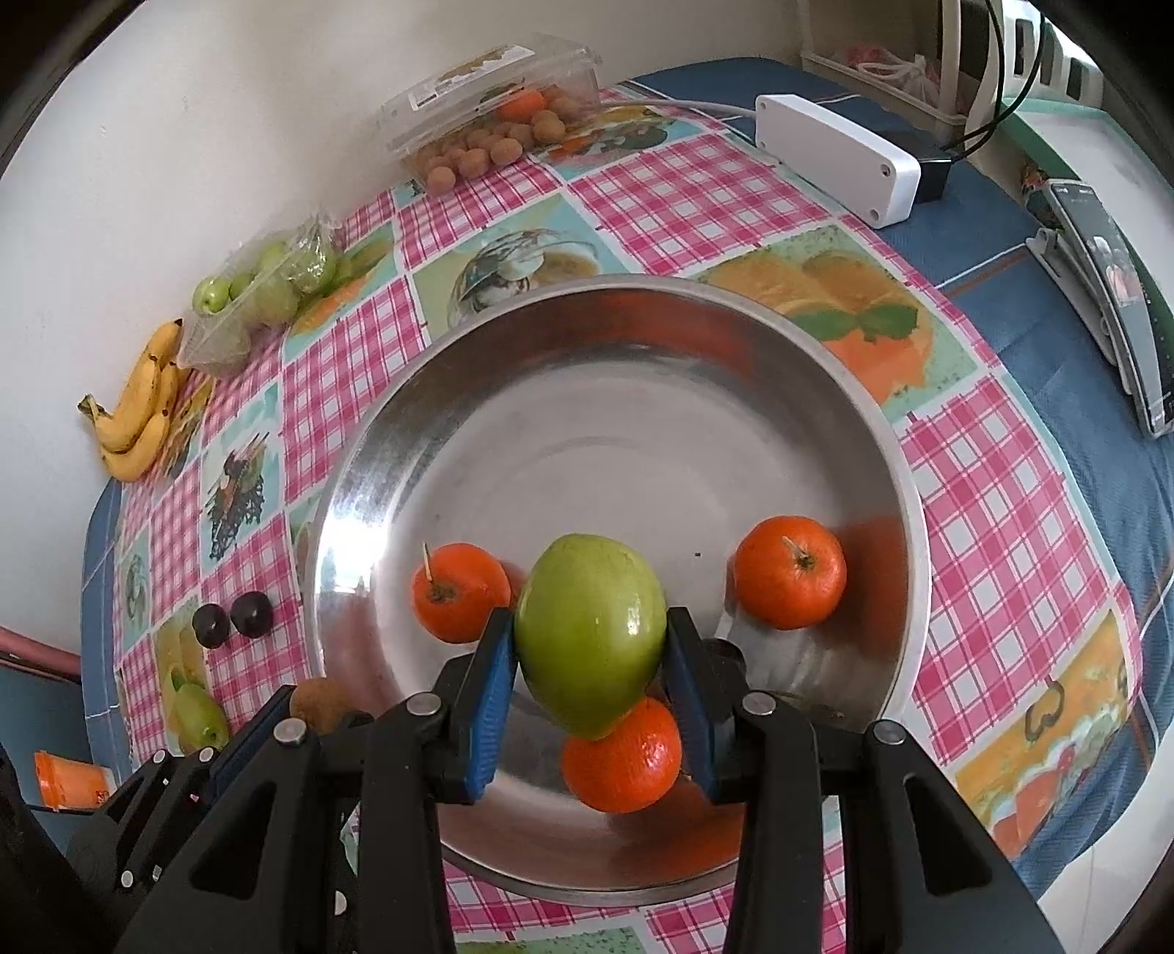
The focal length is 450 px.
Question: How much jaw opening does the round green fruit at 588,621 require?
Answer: 4 centimeters

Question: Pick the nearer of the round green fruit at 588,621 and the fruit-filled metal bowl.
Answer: The round green fruit

